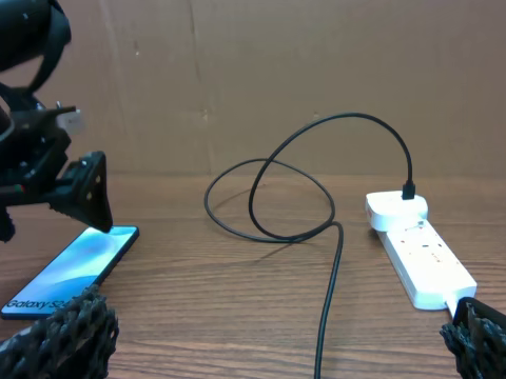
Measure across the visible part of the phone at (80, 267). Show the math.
Physical size ≈ 15.4 cm
Edges: (26, 319), (124, 226)
Size in the image = √((124 − 26)² + (319 − 226)²) = 135 px
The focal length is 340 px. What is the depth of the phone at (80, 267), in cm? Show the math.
Distance = focal length × physical size ÷ size in the image = 340 × 15.4 ÷ 135 = 38.8 cm
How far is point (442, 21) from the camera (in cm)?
51.0
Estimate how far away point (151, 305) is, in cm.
34.8
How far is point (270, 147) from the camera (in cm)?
61.7
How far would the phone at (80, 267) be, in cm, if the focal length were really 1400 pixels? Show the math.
Distance = focal length × physical size ÷ size in the image = 1400 × 15.4 ÷ 135 = 159.7 cm
